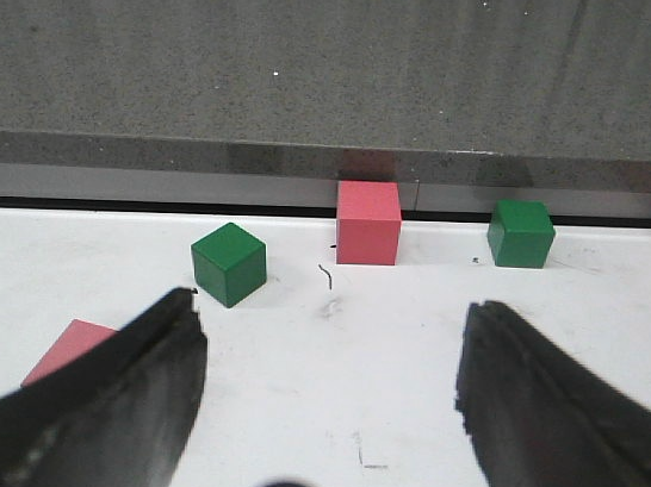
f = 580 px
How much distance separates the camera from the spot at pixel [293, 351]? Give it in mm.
506 millimeters or so.
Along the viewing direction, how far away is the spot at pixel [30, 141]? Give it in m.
The depth is 0.578 meters.
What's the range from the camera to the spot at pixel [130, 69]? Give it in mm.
Approximately 672 millimeters.
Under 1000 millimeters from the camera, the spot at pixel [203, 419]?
Yes
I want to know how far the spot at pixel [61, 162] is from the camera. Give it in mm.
Estimated at 597 millimeters.
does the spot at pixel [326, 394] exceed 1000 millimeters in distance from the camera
No
